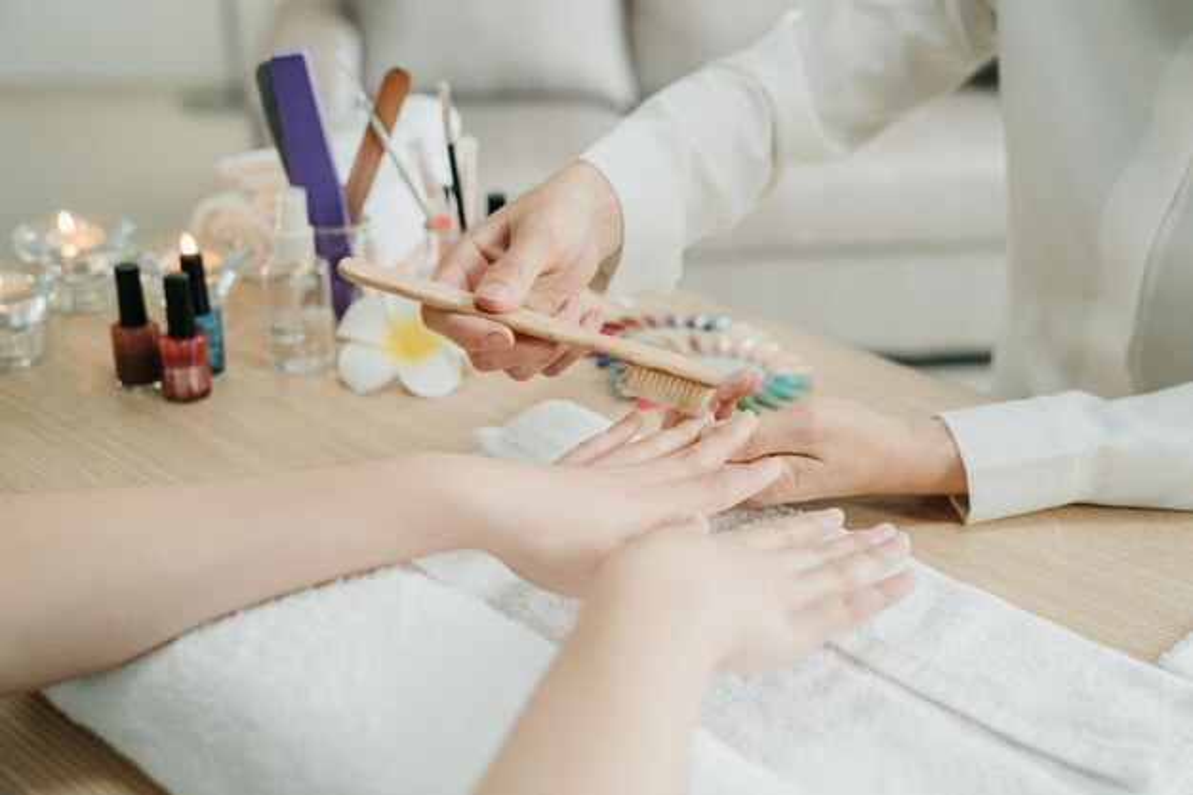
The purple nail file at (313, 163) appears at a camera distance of 1.15 m.
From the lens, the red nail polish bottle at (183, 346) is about 1.09 m away.
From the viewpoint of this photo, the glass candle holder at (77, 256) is 1.23 m away.
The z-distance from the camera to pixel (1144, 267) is 1.08 m.
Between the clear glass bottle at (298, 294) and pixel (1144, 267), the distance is 0.50 m.
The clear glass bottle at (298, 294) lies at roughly 1.15 m from the camera.
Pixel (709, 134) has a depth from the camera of 1.15 m.
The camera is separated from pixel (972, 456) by 0.97 m.
